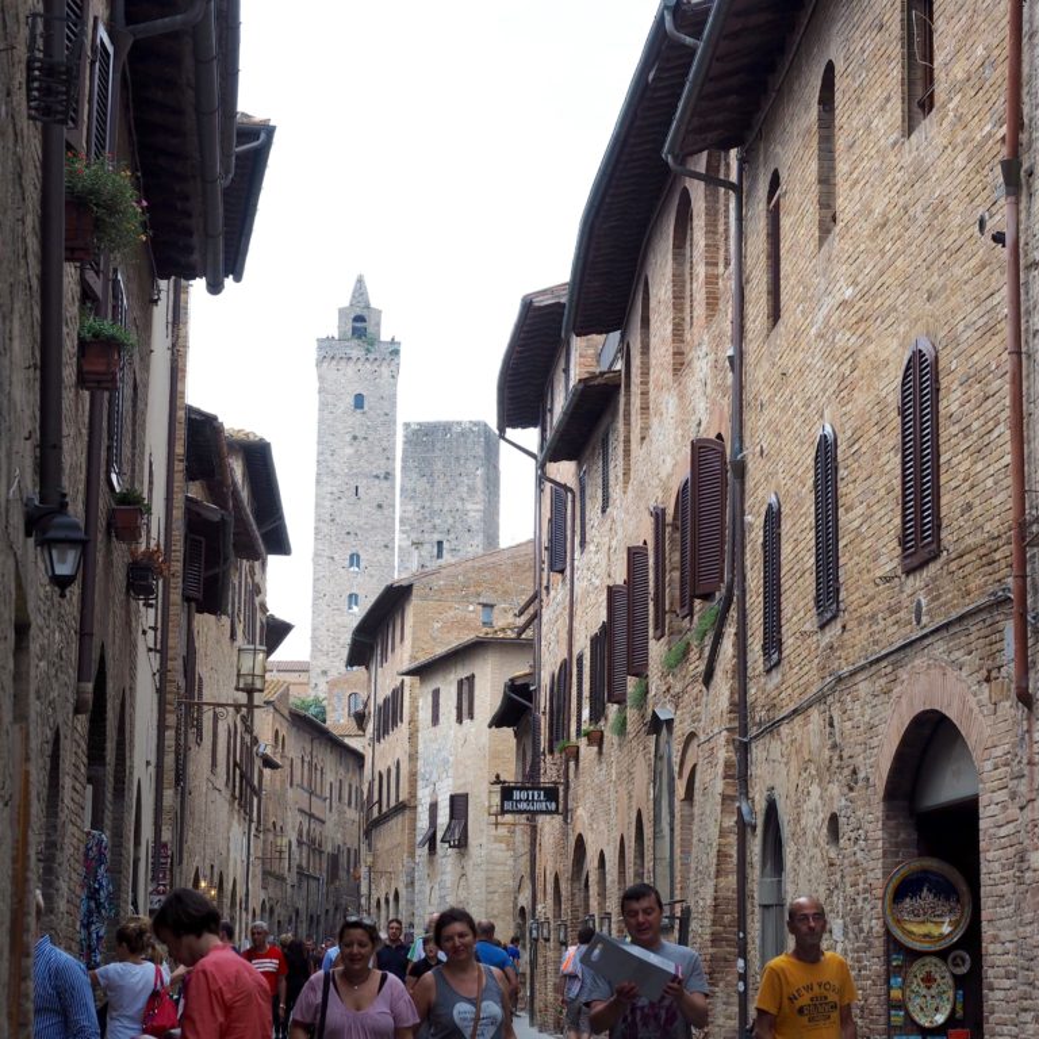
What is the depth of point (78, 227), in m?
11.586
